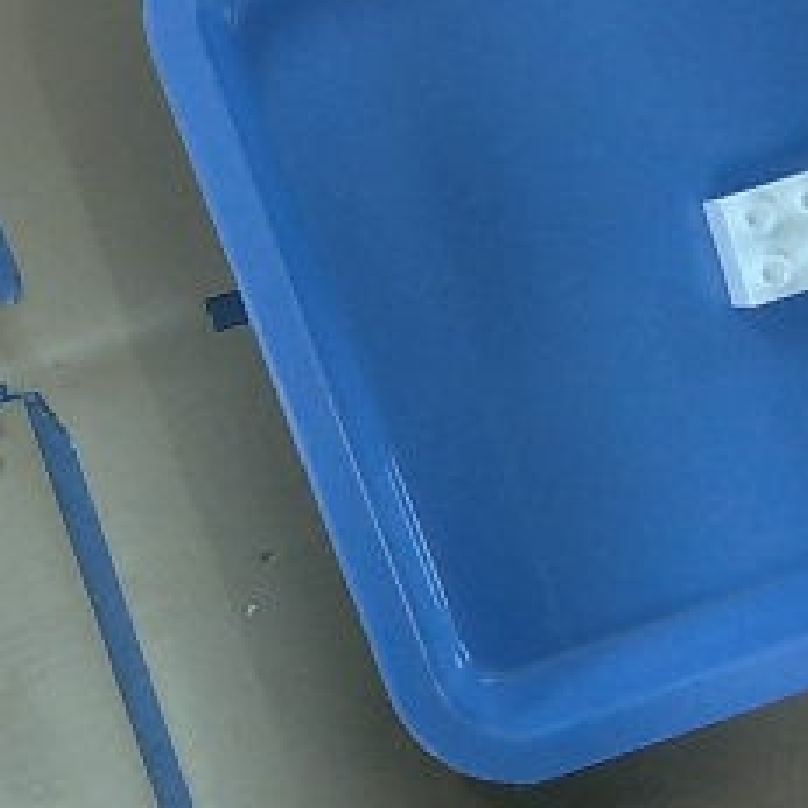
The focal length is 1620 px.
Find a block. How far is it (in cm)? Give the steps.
Pixel: (778, 232)
Opposite edges: (766, 186), (798, 290)
Size in pixels = √((798 − 766)² + (290 − 186)²) = 109 px
Physical size ≈ 3.1 cm
Distance from the camera = focal length × physical size ÷ size in pixels = 1620 × 3.1 ÷ 109 = 46.1 cm
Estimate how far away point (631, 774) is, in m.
0.487
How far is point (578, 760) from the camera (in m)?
0.458
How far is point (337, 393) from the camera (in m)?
0.461
